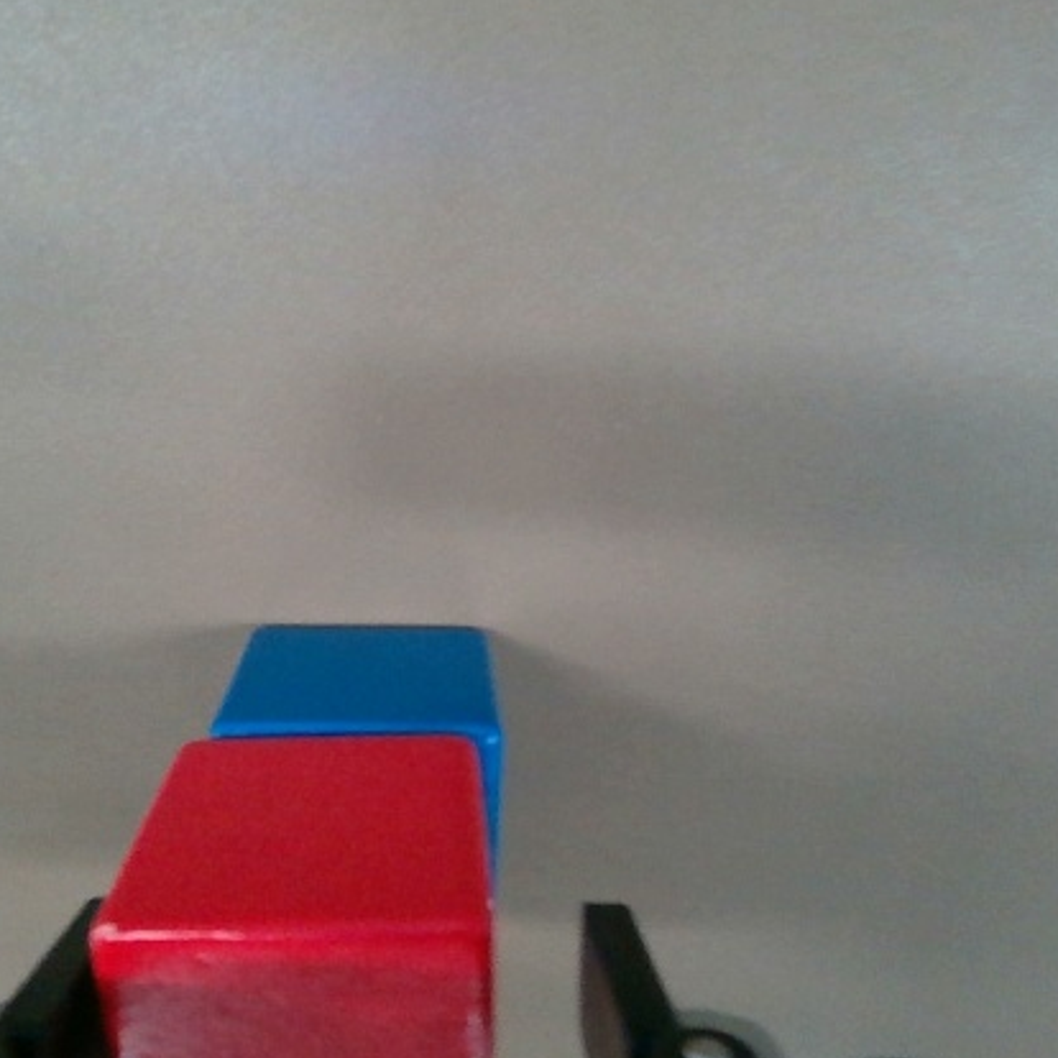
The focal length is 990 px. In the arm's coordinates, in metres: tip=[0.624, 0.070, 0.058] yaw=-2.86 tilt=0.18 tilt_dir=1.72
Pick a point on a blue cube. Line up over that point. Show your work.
Blue cube: pixel (361, 686)
Where the gripper would land: (368, 946)
Offset right in the image ≈ -0.002 m
Offset up in the image ≈ 0.035 m
Image right, in the arm's axes = (cos(yaw), sin(yaw)) = (cos(-2.86), sin(-2.86)) = (-0.961, -0.278)
Image up, in the arm's axes = (-sin(yaw), cos(yaw)) = (0.278, -0.961)
Move = offset right × image right + offset up × image up = -0.002 × (-0.961, -0.278) + 0.035 × (0.278, -0.961) = (0.012, -0.033) m
Goal = tip + move = (0.624, 0.070) + (0.012, -0.033) = (0.636, 0.037) m
Length of the move = √(0.012² + (-0.033)²) = 0.035 m
Lined up before the move (within 0.02 m)? 0.035 ≥ 0.02, so no
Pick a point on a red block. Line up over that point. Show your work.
Red block: pixel (300, 954)
Where the gripper would land: (368, 946)
Offset right in the image ≈ -0.004 m
Offset up in the image ≈ 0.028 m
Image right, in the arm's axes = (cos(yaw), sin(yaw)) = (cos(-2.86), sin(-2.86)) = (-0.961, -0.278)
Image up, in the arm's axes = (-sin(yaw), cos(yaw)) = (0.278, -0.961)
Move = offset right × image right + offset up × image up = -0.004 × (-0.961, -0.278) + 0.028 × (0.278, -0.961) = (0.012, -0.026) m
Goal = tip + move = (0.624, 0.070) + (0.012, -0.026) = (0.636, 0.044) m
Length of the move = √(0.012² + (-0.026)²) = 0.029 m
Lined up before the move (within 0.02 m)? 0.029 ≥ 0.02, so no
